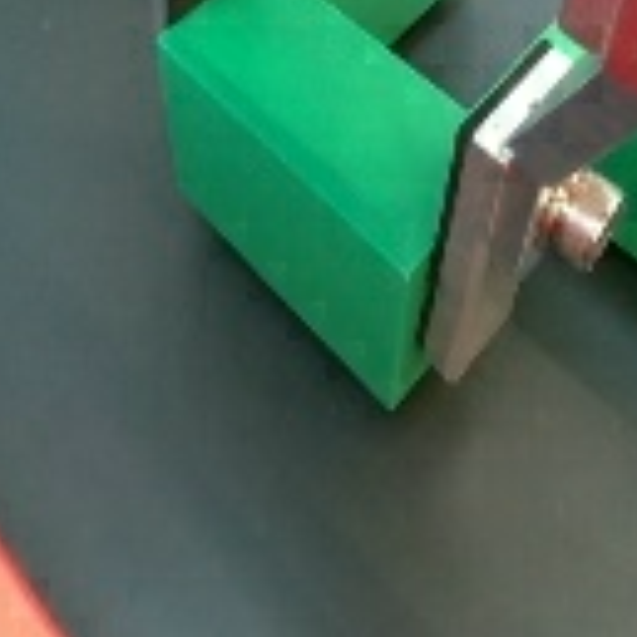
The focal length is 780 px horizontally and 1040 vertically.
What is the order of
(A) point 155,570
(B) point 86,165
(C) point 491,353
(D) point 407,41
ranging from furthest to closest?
(D) point 407,41 → (B) point 86,165 → (C) point 491,353 → (A) point 155,570

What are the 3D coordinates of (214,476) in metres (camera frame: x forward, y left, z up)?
(0.142, 0.019, -0.022)

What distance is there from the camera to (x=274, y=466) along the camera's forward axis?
0.14 metres

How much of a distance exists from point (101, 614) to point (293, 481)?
0.04 metres

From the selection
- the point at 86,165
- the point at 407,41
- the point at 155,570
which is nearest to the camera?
the point at 155,570

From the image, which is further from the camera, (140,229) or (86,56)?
(86,56)

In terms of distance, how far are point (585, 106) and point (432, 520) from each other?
0.06 metres

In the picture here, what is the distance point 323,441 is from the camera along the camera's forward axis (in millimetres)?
145

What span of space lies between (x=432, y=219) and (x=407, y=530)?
42mm

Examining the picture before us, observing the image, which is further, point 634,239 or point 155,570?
point 634,239

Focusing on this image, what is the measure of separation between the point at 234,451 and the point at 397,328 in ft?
0.11

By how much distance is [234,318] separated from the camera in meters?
0.16

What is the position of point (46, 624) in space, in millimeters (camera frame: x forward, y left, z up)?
(73, 26, -22)

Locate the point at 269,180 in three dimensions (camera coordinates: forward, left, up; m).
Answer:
(0.152, 0.010, 0.020)

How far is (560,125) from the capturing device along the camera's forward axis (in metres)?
0.11

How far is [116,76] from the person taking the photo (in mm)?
194

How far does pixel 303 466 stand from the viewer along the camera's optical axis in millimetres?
143

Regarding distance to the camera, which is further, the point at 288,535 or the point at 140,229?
the point at 140,229

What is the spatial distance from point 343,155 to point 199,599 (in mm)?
66

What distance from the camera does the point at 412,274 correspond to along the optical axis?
134 millimetres

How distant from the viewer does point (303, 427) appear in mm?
147

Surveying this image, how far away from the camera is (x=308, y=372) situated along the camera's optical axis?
0.15m
